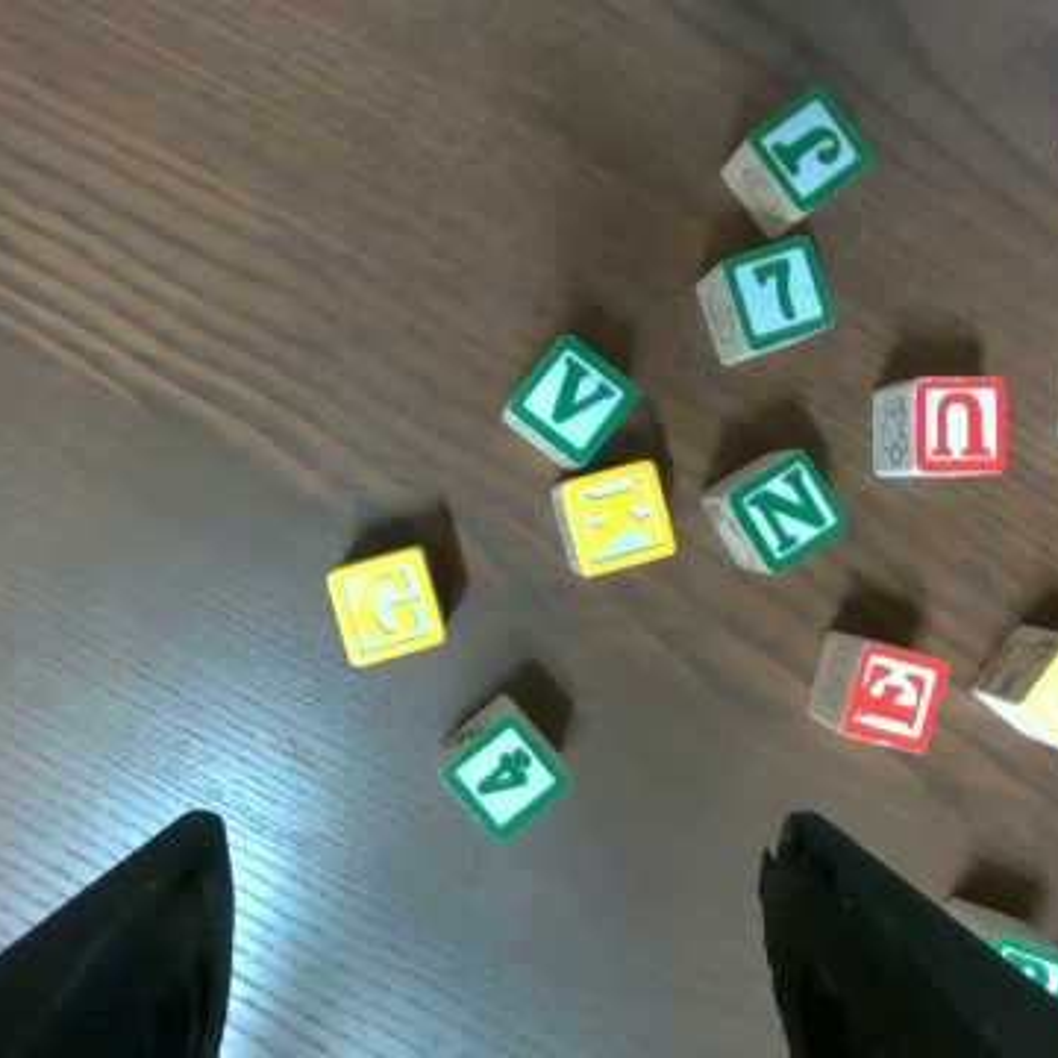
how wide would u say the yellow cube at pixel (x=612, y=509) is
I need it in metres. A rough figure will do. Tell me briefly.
Maybe 0.03 metres.
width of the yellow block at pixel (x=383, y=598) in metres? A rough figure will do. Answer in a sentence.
I'd estimate 0.03 metres.
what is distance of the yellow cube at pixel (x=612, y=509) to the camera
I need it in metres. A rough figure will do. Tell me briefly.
Around 0.29 metres.
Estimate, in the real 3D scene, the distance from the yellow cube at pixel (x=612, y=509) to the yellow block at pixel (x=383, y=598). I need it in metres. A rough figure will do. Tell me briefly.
Roughly 0.07 metres in a straight line.
